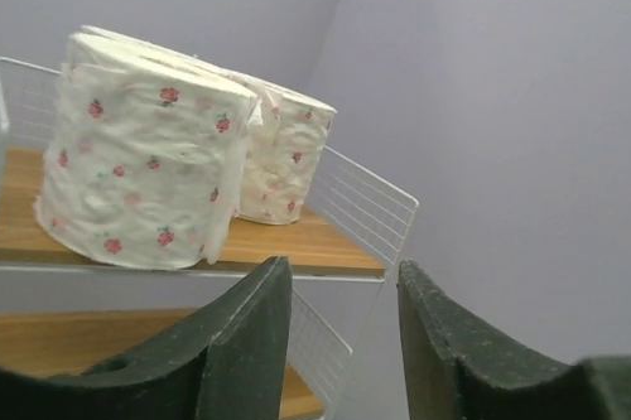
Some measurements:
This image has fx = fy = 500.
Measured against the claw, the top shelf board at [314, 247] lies left.
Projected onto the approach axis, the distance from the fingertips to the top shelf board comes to 6.7 inches.
